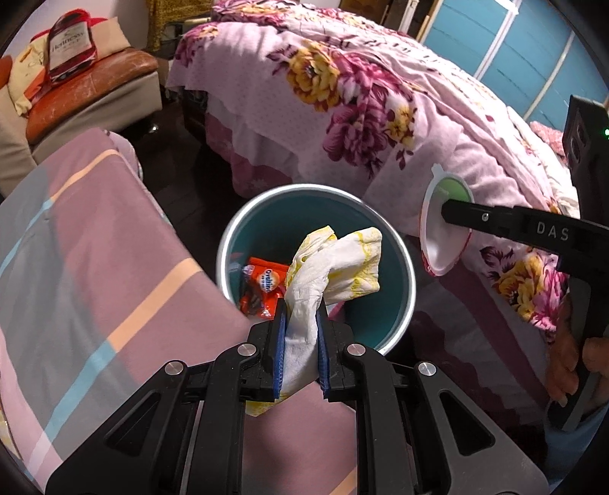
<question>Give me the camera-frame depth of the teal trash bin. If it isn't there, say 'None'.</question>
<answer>About 10.1 inches.</answer>
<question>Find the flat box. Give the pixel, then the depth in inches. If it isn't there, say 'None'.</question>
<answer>None</answer>
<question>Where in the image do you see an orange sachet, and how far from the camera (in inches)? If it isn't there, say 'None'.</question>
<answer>265,282, 12.5 inches</answer>
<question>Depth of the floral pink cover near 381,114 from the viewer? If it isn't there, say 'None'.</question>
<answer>It's about 10.5 inches away.</answer>
